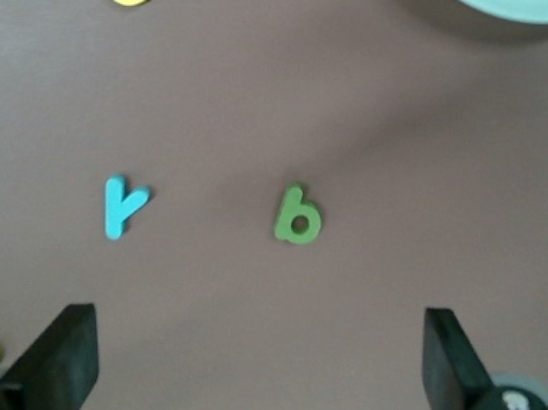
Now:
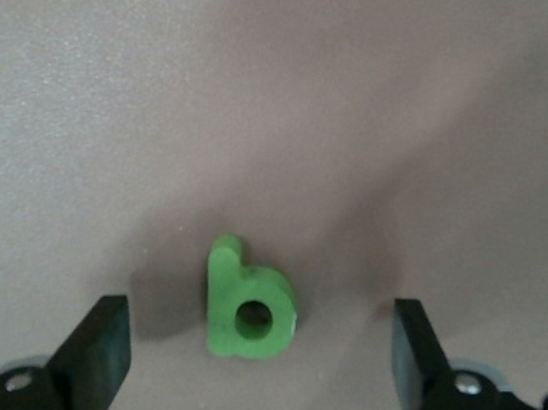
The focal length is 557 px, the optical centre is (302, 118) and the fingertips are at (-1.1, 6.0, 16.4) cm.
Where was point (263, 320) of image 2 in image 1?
[304, 225]
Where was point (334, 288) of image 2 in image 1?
[342, 216]
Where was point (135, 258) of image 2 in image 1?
[247, 182]
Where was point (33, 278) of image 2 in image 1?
[193, 182]
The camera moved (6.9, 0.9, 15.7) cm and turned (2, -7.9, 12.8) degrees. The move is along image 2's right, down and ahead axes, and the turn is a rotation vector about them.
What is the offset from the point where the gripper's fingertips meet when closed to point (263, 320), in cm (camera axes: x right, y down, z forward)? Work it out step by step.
Match in image 1: (304, 225)
Lens distortion: small
With the camera's turn undone = (304, 225) rotated by (-2, 7.9, -12.8) degrees = (407, 235)
Disparity in x = 407 − 263 = 144 px
Pixels from centre = 407 − 302 = 105 px
Depth = (focal length × move right − pixels from centre × move ahead) ÷ disparity = (557 × 6.9 − 105 × 15.7) ÷ 144 = (3843.3 − 1648.5) ÷ 144 = 2194.8 ÷ 144 = 15.2 cm
Right of the camera = (x − centre x) × depth ÷ focal length = (263 − 302) × 15.2 ÷ 557 = -1.1 cm
Down from the camera = (y − centre y) × depth ÷ focal length = (320 − 118) × 15.2 ÷ 557 = 5.5 cm
Offset = (right, down, depth) − fingertips = (-1.1, 5.5, 15.2) − (-1.1, 6.0, 16.4) = (0.0, -0.5, -1.2) cm
Between the fingers? yes
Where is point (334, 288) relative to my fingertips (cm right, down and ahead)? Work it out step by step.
Match in image 1: (342, 216)
Lens distortion: small
With the camera's turn undone = (342, 216) rotated by (-2, 7.9, -12.8) degrees = (444, 218)
Disparity in x = 444 − 334 = 110 px
Pixels from centre = 444 − 302 = 142 px
Depth = (focal length × move right − pixels from centre × move ahead) ÷ disparity = (557 × 6.9 − 142 × 15.7) ÷ 110 = (3843.3 − 2229.4) ÷ 110 = 1613.9 ÷ 110 = 14.7 cm
Right of the camera = (x − centre x) × depth ÷ focal length = (334 − 302) × 14.7 ÷ 557 = 0.8 cm
Down from the camera = (y − centre y) × depth ÷ focal length = (288 − 118) × 14.7 ÷ 557 = 4.5 cm
Offset = (right, down, depth) − fingertips = (0.8, 4.5, 14.7) − (-1.1, 6.0, 16.4) = (1.9, -1.5, -1.7) cm
Between the fingers? maybe
